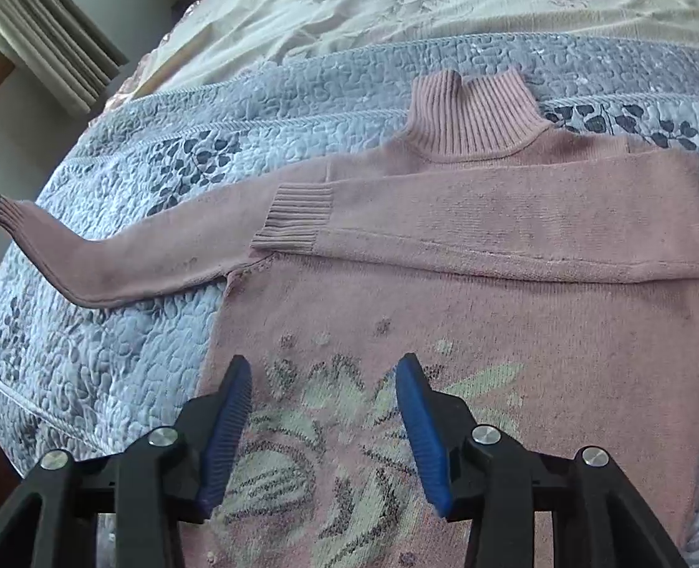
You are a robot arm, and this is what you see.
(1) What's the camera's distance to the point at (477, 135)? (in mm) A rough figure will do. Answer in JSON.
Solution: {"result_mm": 387}
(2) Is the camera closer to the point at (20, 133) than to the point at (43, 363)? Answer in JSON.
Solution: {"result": false}
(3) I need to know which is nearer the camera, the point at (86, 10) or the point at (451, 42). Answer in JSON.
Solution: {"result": "point at (451, 42)"}
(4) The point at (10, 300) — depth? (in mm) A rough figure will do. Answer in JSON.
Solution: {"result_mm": 498}
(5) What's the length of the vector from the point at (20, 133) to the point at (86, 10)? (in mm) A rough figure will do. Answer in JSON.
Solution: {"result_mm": 569}
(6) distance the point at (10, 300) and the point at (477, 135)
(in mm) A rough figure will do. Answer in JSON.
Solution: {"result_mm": 799}
